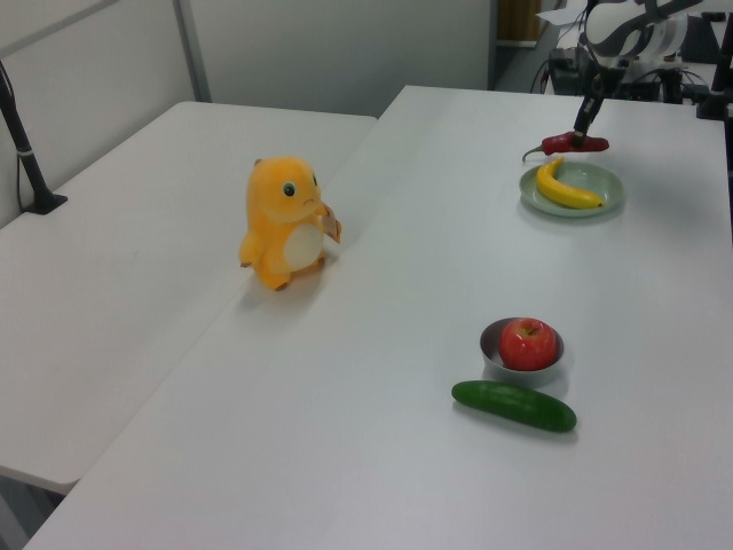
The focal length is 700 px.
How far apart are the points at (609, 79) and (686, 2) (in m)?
0.306
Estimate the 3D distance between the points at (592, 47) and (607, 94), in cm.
18.0
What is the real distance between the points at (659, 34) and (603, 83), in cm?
17.4
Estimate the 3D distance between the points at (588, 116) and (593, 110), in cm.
3.5
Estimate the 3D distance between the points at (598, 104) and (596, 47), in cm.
21.1
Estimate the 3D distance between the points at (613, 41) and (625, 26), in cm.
3.6
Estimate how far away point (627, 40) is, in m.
1.180
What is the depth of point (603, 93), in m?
1.374
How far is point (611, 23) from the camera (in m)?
1.171
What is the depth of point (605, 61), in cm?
133.1
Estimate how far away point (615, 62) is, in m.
1.326
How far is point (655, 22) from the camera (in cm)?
111.6
